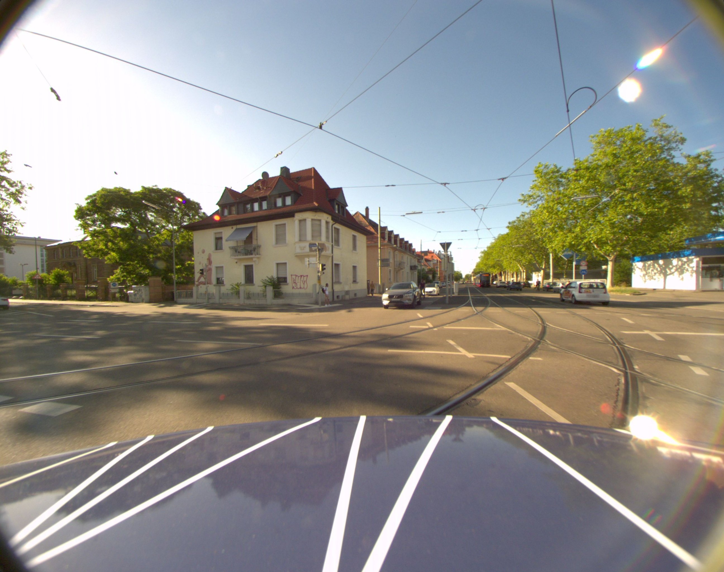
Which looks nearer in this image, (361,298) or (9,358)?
(9,358)

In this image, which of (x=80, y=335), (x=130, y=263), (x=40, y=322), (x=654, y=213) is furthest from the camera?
(x=130, y=263)

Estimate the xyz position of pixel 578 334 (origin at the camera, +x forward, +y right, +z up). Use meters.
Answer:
(7.30, 6.17, -1.31)

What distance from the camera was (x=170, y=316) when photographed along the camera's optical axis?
14810mm

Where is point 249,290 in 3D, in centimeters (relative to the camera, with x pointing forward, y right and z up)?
(2317, -1038, -16)

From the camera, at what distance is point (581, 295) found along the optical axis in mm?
14839

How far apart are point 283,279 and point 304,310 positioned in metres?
6.85

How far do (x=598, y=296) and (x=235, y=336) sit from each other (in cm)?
1852

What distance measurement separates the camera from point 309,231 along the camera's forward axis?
1995 cm

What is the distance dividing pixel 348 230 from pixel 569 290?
18.5 meters

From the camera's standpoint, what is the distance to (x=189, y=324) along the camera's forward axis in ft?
37.8

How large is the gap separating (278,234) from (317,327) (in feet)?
48.0

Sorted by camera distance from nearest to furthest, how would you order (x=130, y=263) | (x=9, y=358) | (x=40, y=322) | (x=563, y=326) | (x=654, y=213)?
1. (x=9, y=358)
2. (x=563, y=326)
3. (x=40, y=322)
4. (x=654, y=213)
5. (x=130, y=263)

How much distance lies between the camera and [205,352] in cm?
631

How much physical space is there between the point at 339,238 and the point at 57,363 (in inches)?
790

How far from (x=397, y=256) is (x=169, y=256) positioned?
31.0 metres

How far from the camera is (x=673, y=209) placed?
20649 millimetres

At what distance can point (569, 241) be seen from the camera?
1134 inches

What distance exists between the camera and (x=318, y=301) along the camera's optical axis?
20442 mm

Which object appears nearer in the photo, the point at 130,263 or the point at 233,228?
the point at 233,228

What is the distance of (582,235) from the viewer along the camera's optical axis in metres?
28.6

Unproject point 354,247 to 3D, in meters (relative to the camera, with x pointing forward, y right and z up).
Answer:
(27.61, -0.92, 4.52)

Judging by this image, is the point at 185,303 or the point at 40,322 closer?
the point at 40,322
